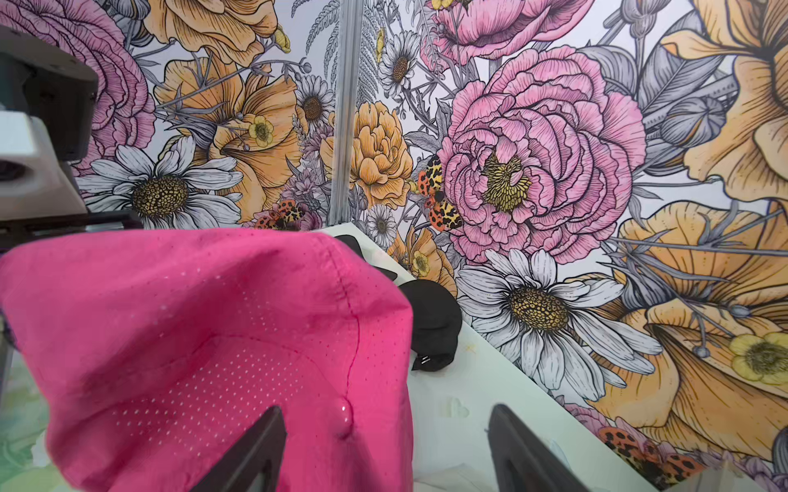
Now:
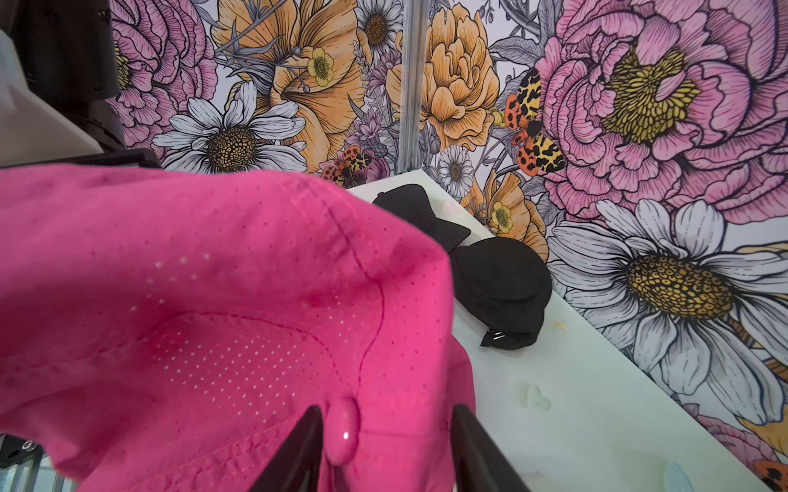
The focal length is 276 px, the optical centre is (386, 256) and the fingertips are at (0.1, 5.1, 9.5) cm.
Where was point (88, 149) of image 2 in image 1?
[78, 209]
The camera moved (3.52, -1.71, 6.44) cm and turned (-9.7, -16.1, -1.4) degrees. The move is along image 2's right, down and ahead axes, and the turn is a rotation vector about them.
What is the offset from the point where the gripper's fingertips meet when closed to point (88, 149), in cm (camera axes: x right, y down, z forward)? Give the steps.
Same point in image 1: (78, 209)
Lens distortion: small
Corrected for the turn = (78, 209) rotated by (9.7, 16.1, 1.4) degrees = (207, 169)
Disparity in x = 207 − 88 = 119 px
Pixels from centre = 207 − 386 = -179 px
Depth = (focal length × move right − pixels from centre × move ahead) ÷ disparity = (276 × 3.52 − (-179) × 6.44) ÷ 119 = (971.52 − (-1152.76)) ÷ 119 = 2124.28 ÷ 119 = 17.9 cm
Right of the camera ≈ -19.4 cm
Down from the camera ≈ -6.6 cm
Offset = (right, down, depth) − fingertips = (-19.4, -6.6, 17.9) − (0.1, 5.1, 9.5) = (-19.5, -11.7, 8.4) cm
Is that point where the fingertips would close? no
